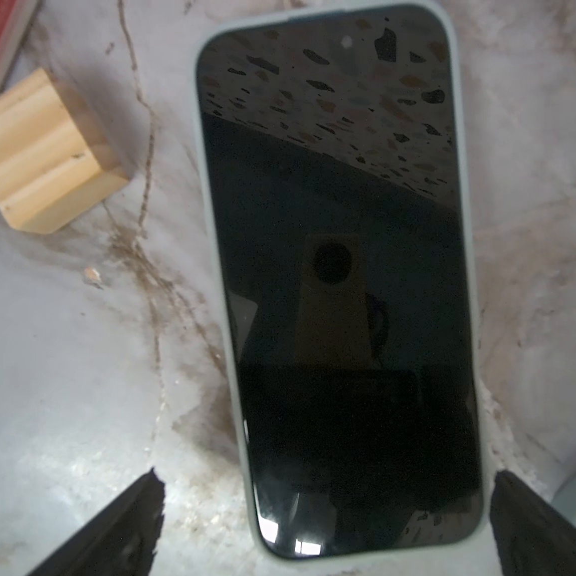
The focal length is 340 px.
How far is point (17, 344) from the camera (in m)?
0.109
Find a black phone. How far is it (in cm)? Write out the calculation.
Position in the image: (330, 122)
Edge pixels: (224, 290), (470, 271)
Size in pixels = √((470 − 224)² + (290 − 271)²) = 247 px
Actual size ≈ 7.1 cm
Depth = focal length × actual size / size in pixels = 340 × 7.1 / 247 = 9.8 cm
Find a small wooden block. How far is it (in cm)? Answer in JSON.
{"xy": [32, 141], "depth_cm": 9.0}
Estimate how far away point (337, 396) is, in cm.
10.1
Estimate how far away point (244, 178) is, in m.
0.095
